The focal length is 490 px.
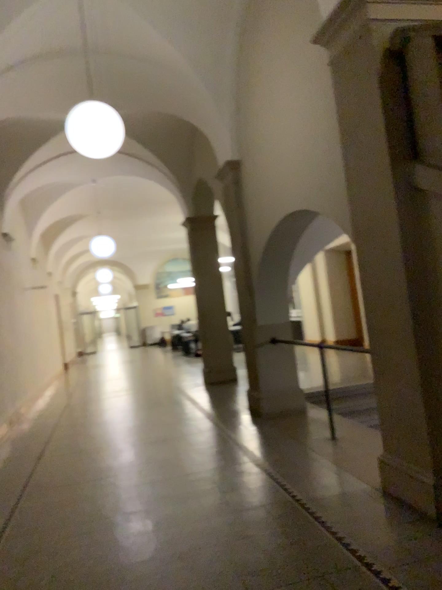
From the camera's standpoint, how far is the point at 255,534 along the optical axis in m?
3.06

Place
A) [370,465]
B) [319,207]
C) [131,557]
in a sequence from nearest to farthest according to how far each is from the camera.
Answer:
1. [131,557]
2. [370,465]
3. [319,207]

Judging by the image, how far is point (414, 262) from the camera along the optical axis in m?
2.95

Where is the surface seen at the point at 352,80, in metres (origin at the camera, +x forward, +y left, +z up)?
(3.37, -0.90, 1.42)

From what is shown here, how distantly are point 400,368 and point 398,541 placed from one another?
3.29 ft

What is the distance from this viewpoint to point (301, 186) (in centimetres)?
468

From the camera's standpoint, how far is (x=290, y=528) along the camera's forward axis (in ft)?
10.2

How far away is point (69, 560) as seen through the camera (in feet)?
9.98

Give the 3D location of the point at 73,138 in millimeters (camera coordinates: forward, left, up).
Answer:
(4387, 1299, 1333)

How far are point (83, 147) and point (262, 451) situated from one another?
3273 mm

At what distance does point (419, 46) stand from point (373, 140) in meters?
0.58

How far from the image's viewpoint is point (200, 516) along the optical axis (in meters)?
3.43

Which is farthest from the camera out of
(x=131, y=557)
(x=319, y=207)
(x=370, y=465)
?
(x=319, y=207)

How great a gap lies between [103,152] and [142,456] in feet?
9.79

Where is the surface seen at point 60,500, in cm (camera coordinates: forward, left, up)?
(404, 131, -173)

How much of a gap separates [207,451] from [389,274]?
273 cm

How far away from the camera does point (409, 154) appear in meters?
3.00

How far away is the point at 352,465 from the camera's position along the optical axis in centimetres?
409

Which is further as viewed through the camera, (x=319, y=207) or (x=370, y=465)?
(x=319, y=207)

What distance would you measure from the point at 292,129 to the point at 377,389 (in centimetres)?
263

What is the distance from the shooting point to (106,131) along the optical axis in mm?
4445

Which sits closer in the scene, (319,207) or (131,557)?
(131,557)
